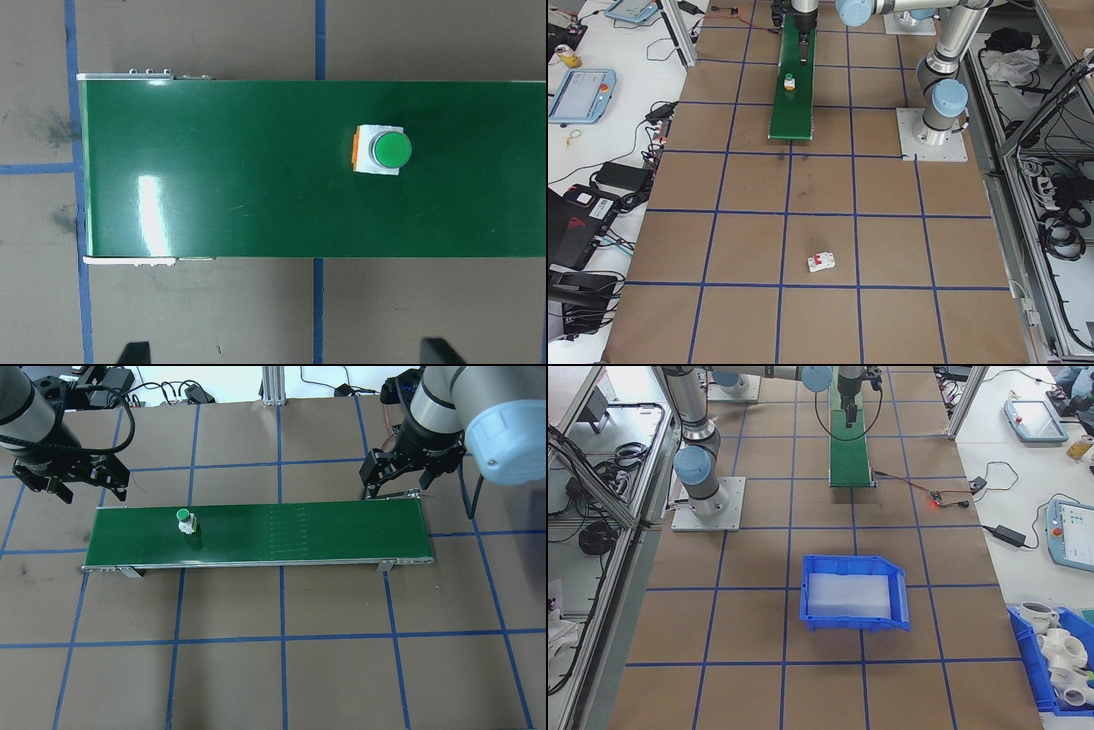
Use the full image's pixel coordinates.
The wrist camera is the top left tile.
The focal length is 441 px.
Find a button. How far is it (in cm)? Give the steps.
Position in the image: (388, 148)
Edge pixels: (372, 149), (411, 149)
Apparent size = 411 − 372 = 39 px
Physical size ≈ 2.9 cm
Depth = focal length × physical size / apparent size = 441 × 2.9 / 39 = 32.8 cm
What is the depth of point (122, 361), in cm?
13.0
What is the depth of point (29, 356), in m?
0.465
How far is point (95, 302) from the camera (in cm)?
45.8
